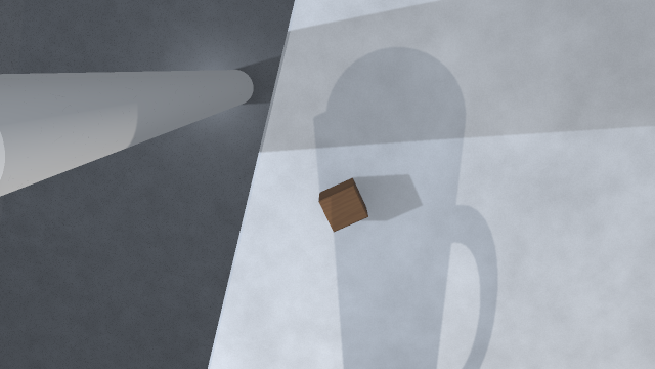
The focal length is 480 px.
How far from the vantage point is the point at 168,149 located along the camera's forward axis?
4.245ft

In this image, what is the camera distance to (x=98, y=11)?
3.979 ft

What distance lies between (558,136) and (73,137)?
1.226 ft

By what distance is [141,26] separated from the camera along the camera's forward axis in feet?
4.000

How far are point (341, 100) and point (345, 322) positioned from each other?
0.163 metres

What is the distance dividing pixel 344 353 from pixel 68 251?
49.69 inches

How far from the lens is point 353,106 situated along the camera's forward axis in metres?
0.319

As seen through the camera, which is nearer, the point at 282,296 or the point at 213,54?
the point at 282,296

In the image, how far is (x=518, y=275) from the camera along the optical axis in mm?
345

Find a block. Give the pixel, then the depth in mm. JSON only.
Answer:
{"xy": [343, 205], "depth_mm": 310}

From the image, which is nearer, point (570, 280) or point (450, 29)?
point (450, 29)

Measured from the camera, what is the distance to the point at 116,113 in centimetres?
47.2

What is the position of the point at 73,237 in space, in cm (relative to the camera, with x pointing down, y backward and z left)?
(15.0, -135.9, 72.5)

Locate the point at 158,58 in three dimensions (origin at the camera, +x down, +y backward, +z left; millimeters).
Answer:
(-325, -1238, 440)

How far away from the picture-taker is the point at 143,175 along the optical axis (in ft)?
4.306

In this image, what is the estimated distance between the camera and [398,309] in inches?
13.92

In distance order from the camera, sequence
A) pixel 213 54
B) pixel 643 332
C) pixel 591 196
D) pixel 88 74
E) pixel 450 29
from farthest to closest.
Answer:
pixel 213 54, pixel 88 74, pixel 643 332, pixel 591 196, pixel 450 29

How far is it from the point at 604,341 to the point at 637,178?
12.5 cm
